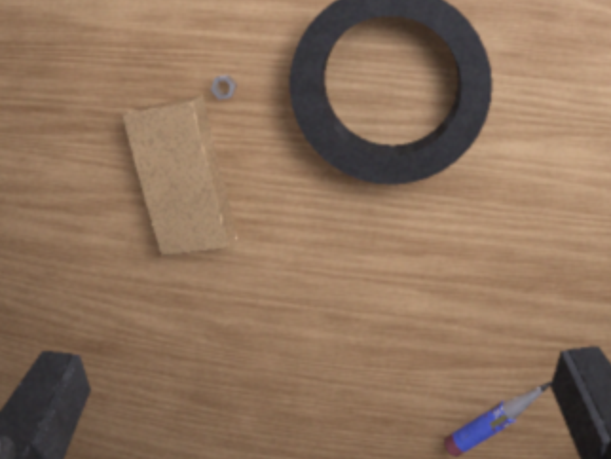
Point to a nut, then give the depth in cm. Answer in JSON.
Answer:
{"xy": [219, 93], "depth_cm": 34.5}

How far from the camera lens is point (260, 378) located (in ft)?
1.403

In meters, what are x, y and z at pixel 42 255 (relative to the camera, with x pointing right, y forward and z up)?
(-0.193, 0.419, -0.023)

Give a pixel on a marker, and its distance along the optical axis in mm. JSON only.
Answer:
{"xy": [490, 422], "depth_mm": 396}

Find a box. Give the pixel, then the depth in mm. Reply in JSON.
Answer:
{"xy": [181, 175], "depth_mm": 353}

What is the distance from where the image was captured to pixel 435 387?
409mm

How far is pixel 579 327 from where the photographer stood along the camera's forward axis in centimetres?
37.5

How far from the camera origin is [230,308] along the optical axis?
40.8 cm

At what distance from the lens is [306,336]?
1.336ft

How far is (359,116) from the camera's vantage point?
0.343 metres

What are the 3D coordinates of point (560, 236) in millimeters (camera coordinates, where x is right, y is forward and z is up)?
(157, 352, -7)

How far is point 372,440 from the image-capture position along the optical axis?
1.430ft

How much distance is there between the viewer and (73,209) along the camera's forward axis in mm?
399
